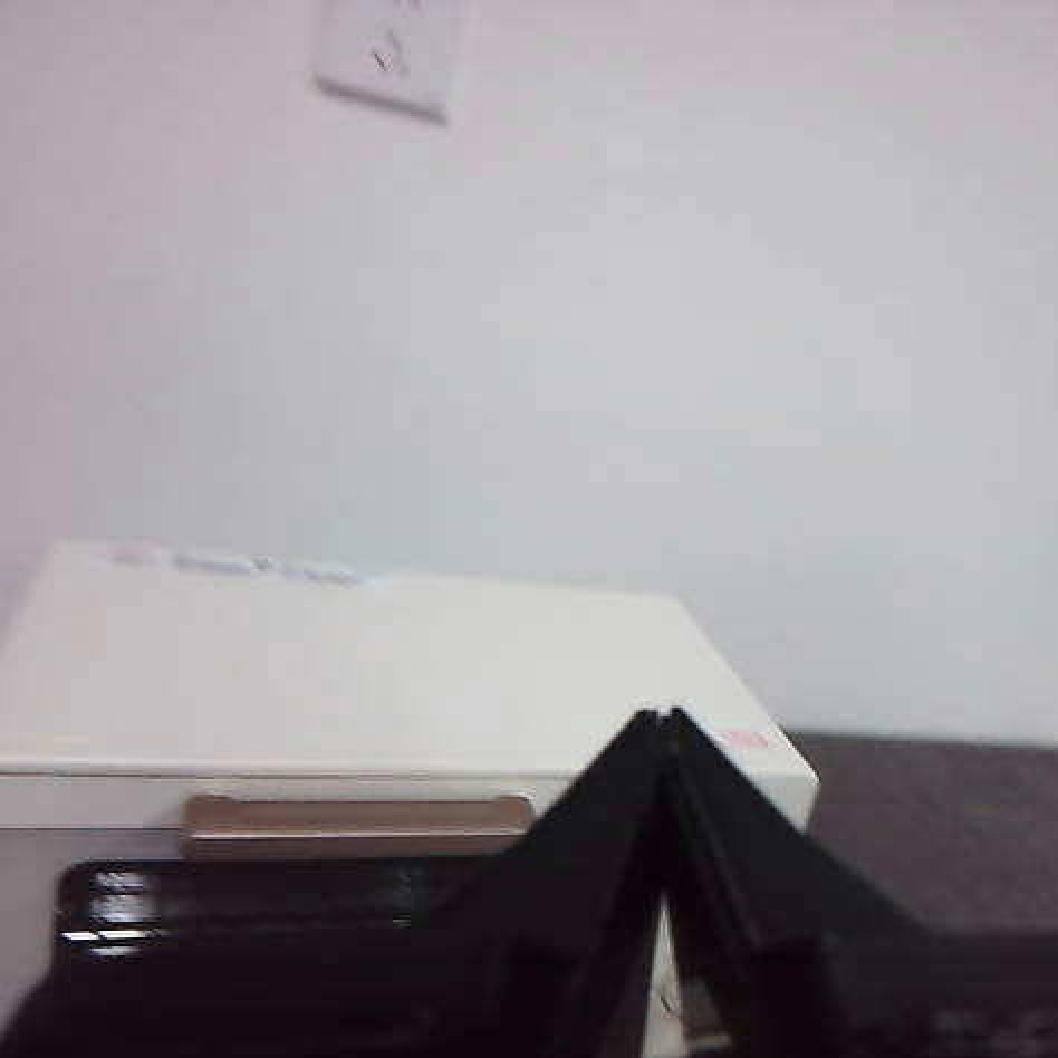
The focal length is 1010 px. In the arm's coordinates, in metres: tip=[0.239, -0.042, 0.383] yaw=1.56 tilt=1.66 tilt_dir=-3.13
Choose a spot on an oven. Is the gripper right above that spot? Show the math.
Oven: pixel (373, 693)
Where the gripper would land: below the picture
Error right in the picture ≈ -0.096 m
Error up in the picture ≈ 0.315 m
Picture right, in the arm's axes = (cos(yaw), sin(yaw)) = (cos(1.56), sin(1.56)) = (0.011, 1.000)
Picture up, in the arm's axes = (-sin(yaw), cos(yaw)) = (-1.000, 0.011)
Move = error right × picture right + error up × picture up = -0.096 × (0.011, 1.000) + 0.315 × (-1.000, 0.011) = (-0.316, -0.093) m
Target = tip + move = (0.239, -0.042) + (-0.316, -0.093) = (-0.077, -0.135) m
Length of the move = √((-0.316)² + (-0.093)²) = 0.329 m
Lined up (within 0.02 m)? 0.329 ≥ 0.02, so no
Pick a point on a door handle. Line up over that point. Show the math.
Door handle: pixel (356, 820)
Where the gripper would land: below the picture
Error right in the picture ≈ -0.081 m
Error up in the picture ≈ 0.246 m
Picture right, in the arm's axes = (cos(yaw), sin(yaw)) = (cos(1.56), sin(1.56)) = (0.011, 1.000)
Picture up, in the arm's axes = (-sin(yaw), cos(yaw)) = (-1.000, 0.011)
Move = error right × picture right + error up × picture up = -0.081 × (0.011, 1.000) + 0.246 × (-1.000, 0.011) = (-0.247, -0.078) m
Target = tip + move = (0.239, -0.042) + (-0.247, -0.078) = (-0.008, -0.120) m
Length of the move = √((-0.247)² + (-0.078)²) = 0.259 m
Lined up already (within 0.02 m)? 0.259 ≥ 0.02, so no
